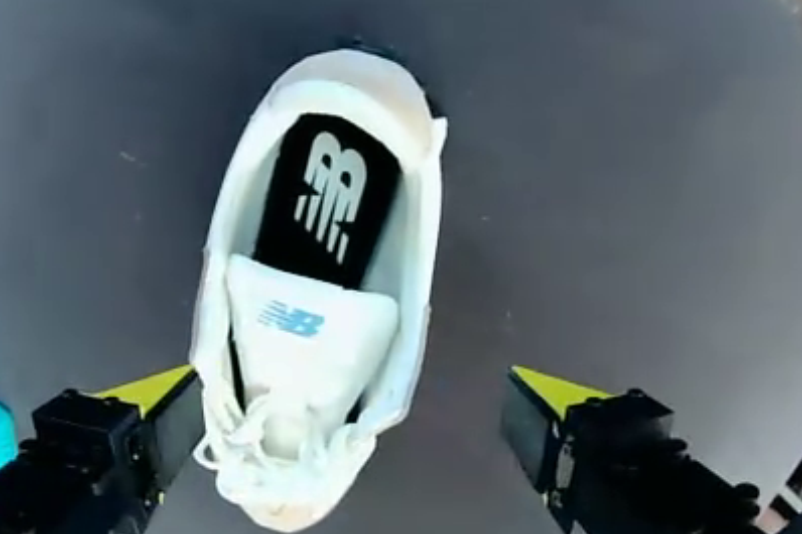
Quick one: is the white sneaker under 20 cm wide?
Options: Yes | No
Yes
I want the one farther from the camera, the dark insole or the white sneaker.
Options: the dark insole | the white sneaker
the dark insole
